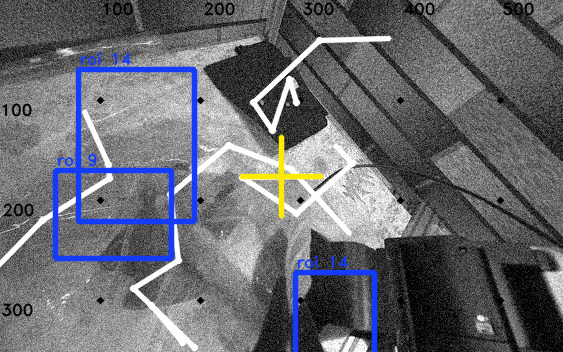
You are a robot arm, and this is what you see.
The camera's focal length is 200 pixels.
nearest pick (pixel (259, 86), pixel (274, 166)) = pixel (274, 166)
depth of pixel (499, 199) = 45.6 cm
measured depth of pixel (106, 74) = 40.2 cm
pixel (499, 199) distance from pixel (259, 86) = 63.3 cm
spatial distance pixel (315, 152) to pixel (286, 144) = 8.7 cm
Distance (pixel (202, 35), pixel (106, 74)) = 25.9 cm
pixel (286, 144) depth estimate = 48.6 cm
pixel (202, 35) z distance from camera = 54.5 cm
